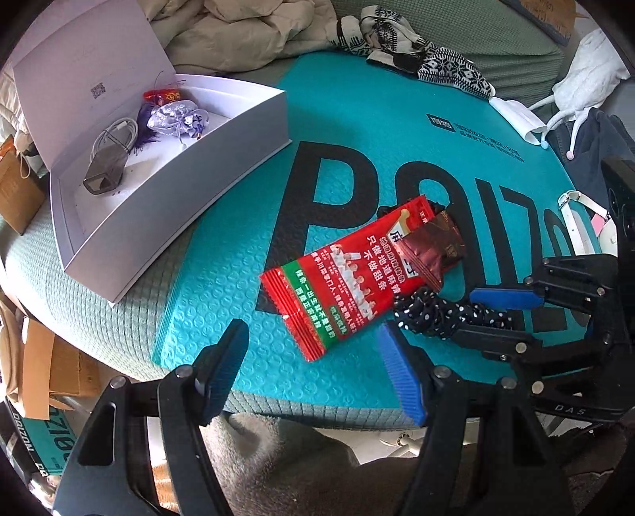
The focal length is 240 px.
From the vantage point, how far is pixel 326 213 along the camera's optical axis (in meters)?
0.23

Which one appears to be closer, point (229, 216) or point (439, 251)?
point (439, 251)

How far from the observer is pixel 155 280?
0.19 metres

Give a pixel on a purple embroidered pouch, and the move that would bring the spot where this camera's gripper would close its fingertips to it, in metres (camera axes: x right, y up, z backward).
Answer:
(174, 118), offset (-0.186, 0.219, -0.118)

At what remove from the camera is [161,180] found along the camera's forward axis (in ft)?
0.52

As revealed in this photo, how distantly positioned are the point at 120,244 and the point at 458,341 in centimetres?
27.3

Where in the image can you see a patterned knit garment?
[429,55]

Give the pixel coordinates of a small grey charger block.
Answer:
(103, 174)

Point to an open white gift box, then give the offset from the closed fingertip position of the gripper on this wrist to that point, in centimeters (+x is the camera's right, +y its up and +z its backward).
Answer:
(237, 118), offset (-6.9, 15.9, -5.7)

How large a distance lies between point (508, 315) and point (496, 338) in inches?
1.63

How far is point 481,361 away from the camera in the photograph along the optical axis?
0.537 feet

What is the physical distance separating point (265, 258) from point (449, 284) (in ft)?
0.54

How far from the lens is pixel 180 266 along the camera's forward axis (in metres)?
0.19

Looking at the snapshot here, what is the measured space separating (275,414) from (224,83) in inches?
14.67

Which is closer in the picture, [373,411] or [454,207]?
[373,411]

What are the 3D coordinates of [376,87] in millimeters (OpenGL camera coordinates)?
(120, 331, -383)

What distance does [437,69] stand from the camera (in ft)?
1.37

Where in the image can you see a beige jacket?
(246, 28)

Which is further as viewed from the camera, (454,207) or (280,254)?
(454,207)

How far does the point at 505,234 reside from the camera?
23.2 cm

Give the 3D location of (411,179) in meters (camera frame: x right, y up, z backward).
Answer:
(0.111, 0.090, -0.258)

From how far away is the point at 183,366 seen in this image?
0.07 m

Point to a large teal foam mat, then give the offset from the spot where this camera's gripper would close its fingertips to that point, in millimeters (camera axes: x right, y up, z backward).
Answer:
(349, 131), offset (47, 202, -164)
